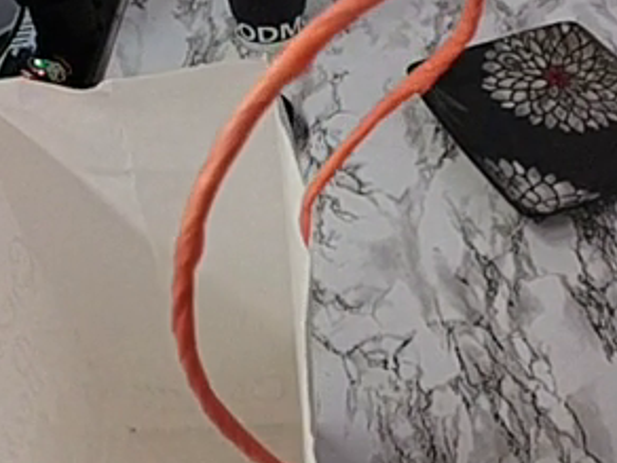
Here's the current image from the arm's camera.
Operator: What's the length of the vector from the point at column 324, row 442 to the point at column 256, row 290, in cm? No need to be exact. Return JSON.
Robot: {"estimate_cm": 15}
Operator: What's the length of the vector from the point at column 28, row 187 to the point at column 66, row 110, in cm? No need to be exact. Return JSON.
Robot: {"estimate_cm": 4}
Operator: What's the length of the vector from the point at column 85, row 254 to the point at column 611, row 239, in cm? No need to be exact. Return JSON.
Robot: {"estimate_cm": 38}
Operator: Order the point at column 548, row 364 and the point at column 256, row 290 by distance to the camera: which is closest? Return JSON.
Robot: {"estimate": "point at column 256, row 290"}
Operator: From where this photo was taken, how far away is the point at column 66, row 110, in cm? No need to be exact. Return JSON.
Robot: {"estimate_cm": 23}
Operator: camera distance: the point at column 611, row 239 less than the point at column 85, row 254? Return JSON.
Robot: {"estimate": false}
